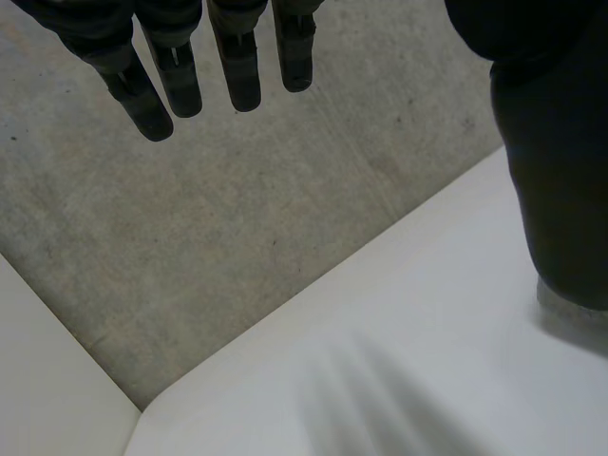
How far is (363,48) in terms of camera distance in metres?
0.643

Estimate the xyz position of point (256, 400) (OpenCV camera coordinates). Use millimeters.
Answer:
(-56, 195, 428)

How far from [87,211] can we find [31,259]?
0.117 m

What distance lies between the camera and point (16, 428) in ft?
1.369

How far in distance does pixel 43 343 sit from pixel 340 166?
0.536m

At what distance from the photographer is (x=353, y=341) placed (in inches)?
16.22

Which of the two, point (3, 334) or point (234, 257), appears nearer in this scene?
point (3, 334)

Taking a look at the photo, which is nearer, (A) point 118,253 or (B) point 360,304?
(B) point 360,304

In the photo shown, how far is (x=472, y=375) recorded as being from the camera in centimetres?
27.2

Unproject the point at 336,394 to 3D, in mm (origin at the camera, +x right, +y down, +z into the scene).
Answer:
(30, 154, 349)

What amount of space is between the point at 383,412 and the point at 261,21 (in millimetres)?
598

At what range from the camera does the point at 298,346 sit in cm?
48.3

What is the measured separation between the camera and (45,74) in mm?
566

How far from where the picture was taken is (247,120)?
62.3 cm

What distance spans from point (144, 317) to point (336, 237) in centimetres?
35.9

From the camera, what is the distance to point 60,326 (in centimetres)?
59.0

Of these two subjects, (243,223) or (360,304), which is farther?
(243,223)
